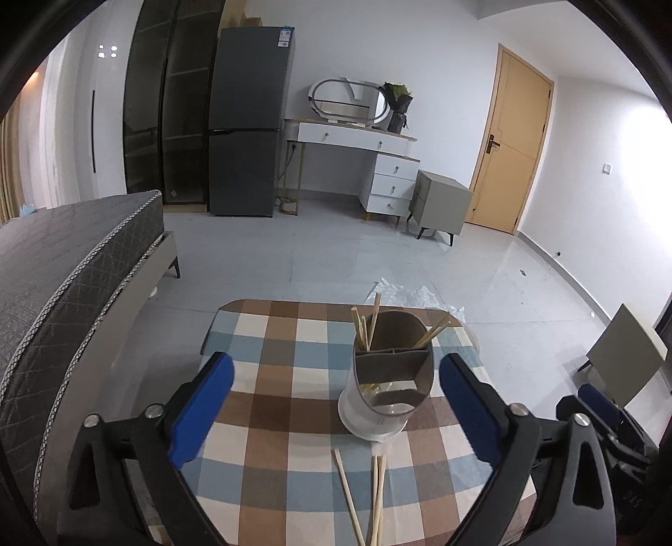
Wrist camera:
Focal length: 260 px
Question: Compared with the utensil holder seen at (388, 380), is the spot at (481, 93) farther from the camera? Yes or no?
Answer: Yes.

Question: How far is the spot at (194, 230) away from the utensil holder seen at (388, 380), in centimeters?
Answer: Straight line: 162.6 cm.

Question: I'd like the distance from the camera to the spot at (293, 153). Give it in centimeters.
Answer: Estimated at 194.5 cm.

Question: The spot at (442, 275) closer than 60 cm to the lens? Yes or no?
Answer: No.

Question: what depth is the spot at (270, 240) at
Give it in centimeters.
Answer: Depth: 153.3 cm.

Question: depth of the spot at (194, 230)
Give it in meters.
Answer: About 1.512 m.

